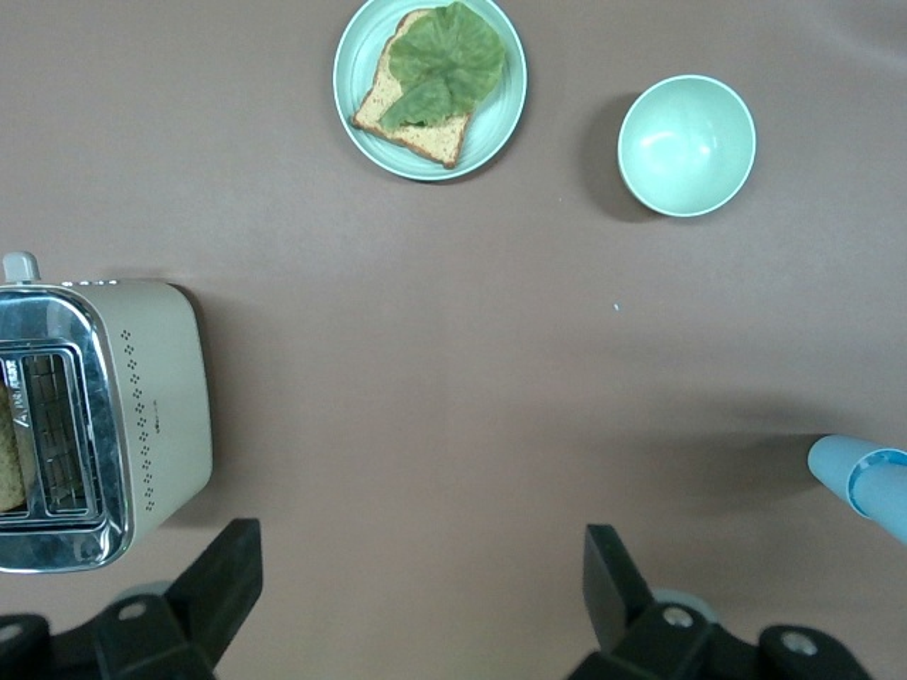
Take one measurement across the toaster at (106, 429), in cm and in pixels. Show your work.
Real size ≈ 25.9 cm
Opposite edges: (106, 281), (106, 564)
Size in the image = 564 - 281 = 283 px
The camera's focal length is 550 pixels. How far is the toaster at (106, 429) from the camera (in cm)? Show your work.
Depth = focal length * real size / size in the image = 550 * 25.9 / 283 = 50.3 cm
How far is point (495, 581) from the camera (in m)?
0.660
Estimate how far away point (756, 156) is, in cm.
58.8
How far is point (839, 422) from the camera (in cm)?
62.7
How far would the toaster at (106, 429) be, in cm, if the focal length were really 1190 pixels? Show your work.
Depth = focal length * real size / size in the image = 1190 * 25.9 / 283 = 108.9 cm
